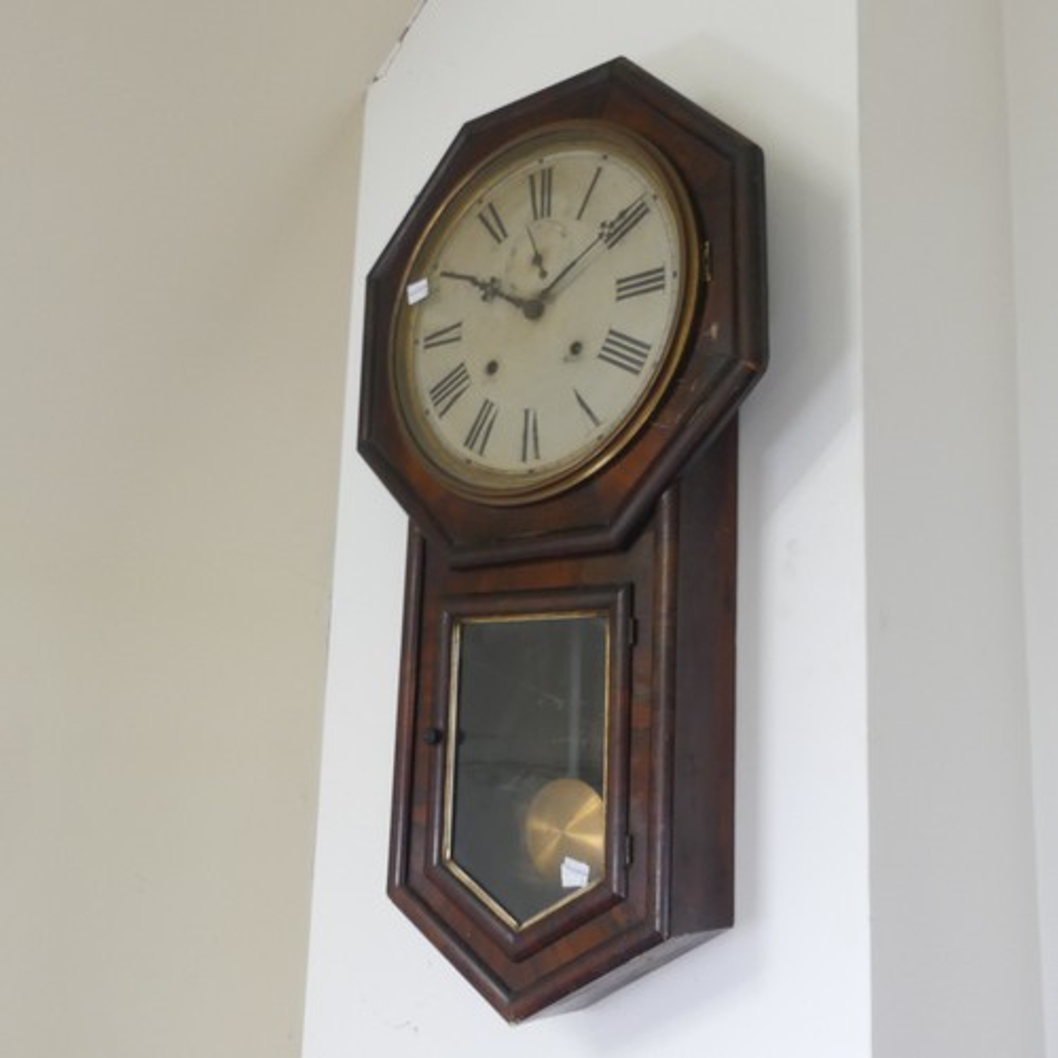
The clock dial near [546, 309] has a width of thirty-one centimetres.
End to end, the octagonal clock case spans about seventy-two centimetres.
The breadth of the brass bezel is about thirty-one centimetres.
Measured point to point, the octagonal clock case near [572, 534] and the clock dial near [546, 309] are nineteen centimetres apart.
